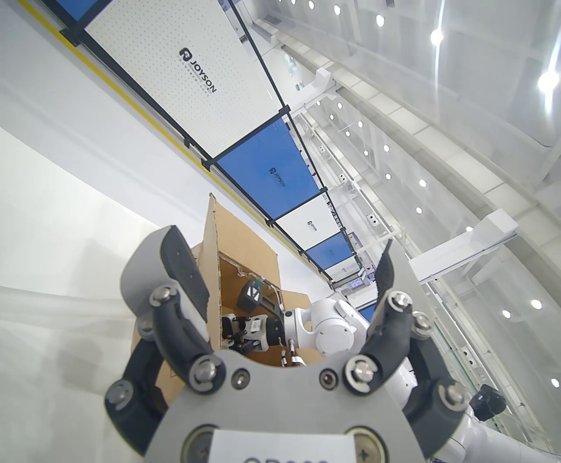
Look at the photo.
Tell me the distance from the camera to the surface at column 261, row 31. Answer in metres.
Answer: 8.88 metres.
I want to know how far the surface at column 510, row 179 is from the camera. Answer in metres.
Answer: 5.59 metres.
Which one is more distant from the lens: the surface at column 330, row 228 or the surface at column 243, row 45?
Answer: The surface at column 330, row 228.
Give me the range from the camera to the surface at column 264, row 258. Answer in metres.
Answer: 0.58 metres.
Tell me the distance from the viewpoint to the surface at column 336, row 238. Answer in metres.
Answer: 4.53 metres.
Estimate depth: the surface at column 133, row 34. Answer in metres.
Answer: 1.45 metres.
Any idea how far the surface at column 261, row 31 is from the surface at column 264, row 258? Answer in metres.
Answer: 12.29 metres.
